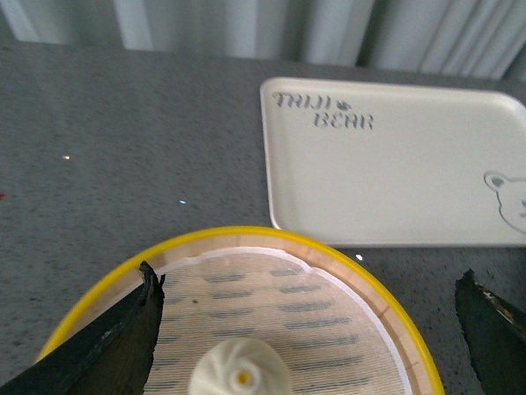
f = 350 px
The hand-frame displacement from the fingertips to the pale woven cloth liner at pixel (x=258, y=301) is 0.8 inches to the left, 4.3 inches down and 4.4 inches forward.
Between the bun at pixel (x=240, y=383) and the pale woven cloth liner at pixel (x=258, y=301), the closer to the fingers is the bun.
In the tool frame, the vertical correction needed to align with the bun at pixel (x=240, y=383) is 4.1 inches down.
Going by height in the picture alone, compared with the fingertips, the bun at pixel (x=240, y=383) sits lower.
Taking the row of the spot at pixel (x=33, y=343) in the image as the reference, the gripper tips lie above it.
